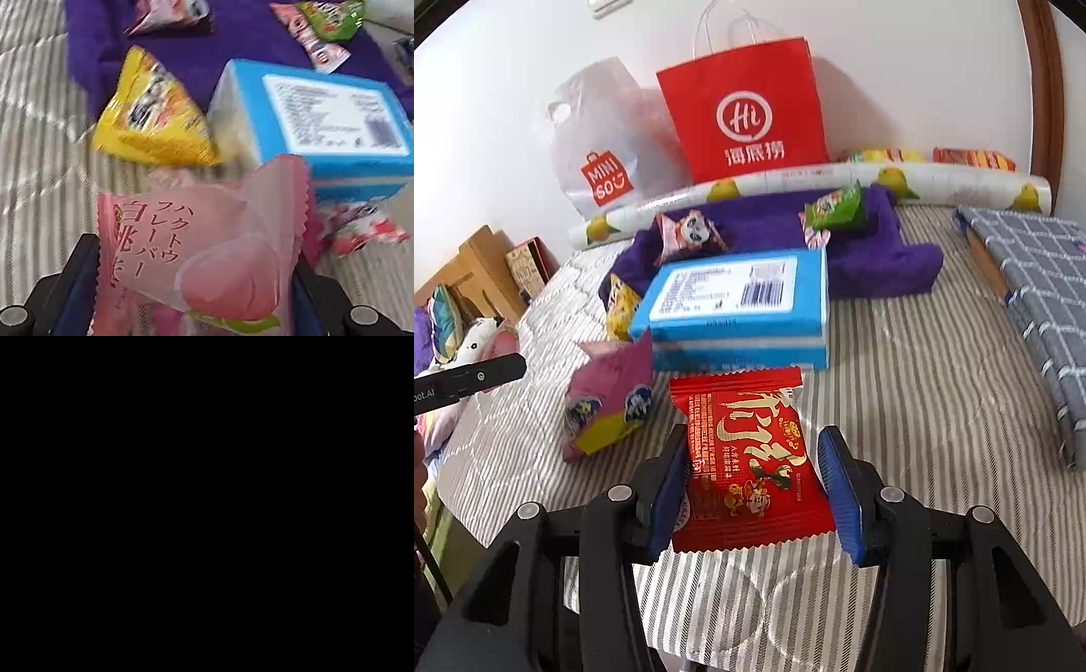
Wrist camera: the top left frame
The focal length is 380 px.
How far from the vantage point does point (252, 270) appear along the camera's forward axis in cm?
9.2

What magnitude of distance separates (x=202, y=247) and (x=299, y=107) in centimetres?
17.0

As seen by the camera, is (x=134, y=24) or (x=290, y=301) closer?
(x=290, y=301)

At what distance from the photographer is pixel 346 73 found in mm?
396

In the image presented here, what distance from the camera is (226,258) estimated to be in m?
0.093

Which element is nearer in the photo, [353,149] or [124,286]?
[124,286]

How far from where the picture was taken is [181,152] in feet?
0.717

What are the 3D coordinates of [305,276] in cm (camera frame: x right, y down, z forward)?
(2.6, 2.8, 9.3)

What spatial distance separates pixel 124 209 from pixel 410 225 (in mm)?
281

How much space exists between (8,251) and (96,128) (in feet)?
0.327

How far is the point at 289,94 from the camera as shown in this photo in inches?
9.66

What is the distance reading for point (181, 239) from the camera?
97 millimetres

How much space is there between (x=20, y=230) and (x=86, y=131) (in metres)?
0.087

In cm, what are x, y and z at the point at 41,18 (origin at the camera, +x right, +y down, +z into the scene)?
(-15.1, -13.7, 30.4)

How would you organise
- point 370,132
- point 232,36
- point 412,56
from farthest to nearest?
point 412,56 → point 232,36 → point 370,132

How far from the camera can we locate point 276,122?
0.746 feet

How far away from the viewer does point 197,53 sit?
0.331 m

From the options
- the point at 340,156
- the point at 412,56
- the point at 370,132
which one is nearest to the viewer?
the point at 340,156

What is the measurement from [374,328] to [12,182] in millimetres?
212

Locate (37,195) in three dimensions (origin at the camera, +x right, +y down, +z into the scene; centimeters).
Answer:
(-10.3, 1.8, 21.4)

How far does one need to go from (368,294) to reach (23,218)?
237mm

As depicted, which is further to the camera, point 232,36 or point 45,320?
point 232,36

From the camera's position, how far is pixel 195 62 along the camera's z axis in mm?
322
